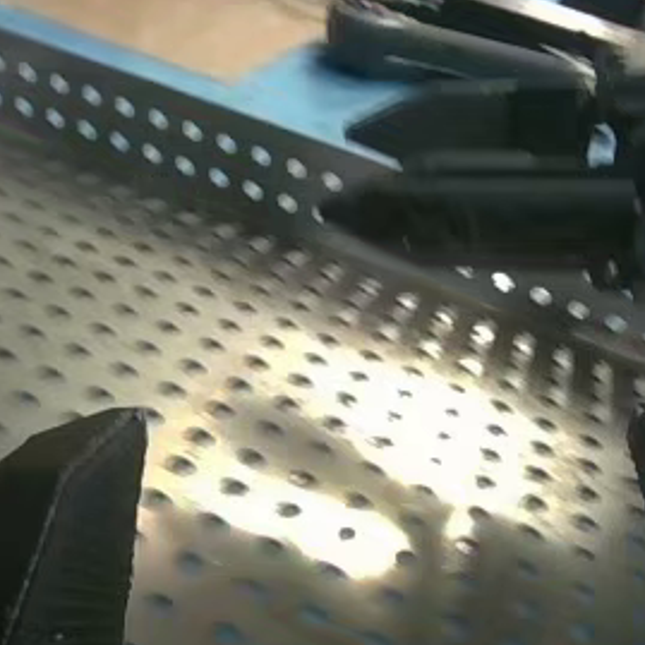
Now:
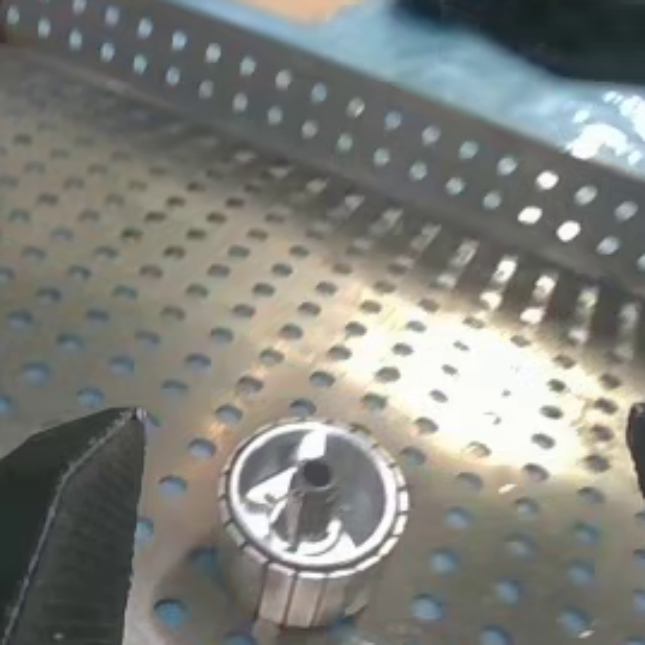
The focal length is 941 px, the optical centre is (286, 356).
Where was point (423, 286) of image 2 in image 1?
[325, 322]
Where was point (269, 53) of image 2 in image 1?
[179, 106]
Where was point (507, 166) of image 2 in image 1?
hidden
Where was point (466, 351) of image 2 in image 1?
[365, 382]
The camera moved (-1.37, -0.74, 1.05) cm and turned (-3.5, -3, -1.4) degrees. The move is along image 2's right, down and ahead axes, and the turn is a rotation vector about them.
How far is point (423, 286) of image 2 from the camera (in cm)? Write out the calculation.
In image 1: (325, 322)
Lens distortion: small
With the camera's turn undone = (325, 322) rotated by (3.5, 3, 1.4) degrees = (376, 266)
Disparity in x = 376 - 423 = -47 px
Pixels from centre = 376 - 286 = 90 px
Depth = (focal length × move right - pixels from centre × move ahead) / disparity = (941 × (-1.37) - 90 × 1.05) / (-47) = (-1289.17 - 94.5) / (-47) = -1383.67 / (-47) = 29.4 cm
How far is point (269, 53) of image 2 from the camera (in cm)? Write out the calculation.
In image 1: (179, 106)
Lens distortion: small
With the camera's turn undone = (179, 106) rotated by (3.5, 3, 1.4) degrees = (234, 43)
Disparity in x = 234 - 269 = -35 px
Pixels from centre = 234 - 286 = -52 px
Depth = (focal length × move right - pixels from centre × move ahead) / disparity = (941 × (-1.37) - (-52) × 1.05) / (-35) = (-1289.17 - (-54.6)) / (-35) = -1234.57 / (-35) = 35.3 cm
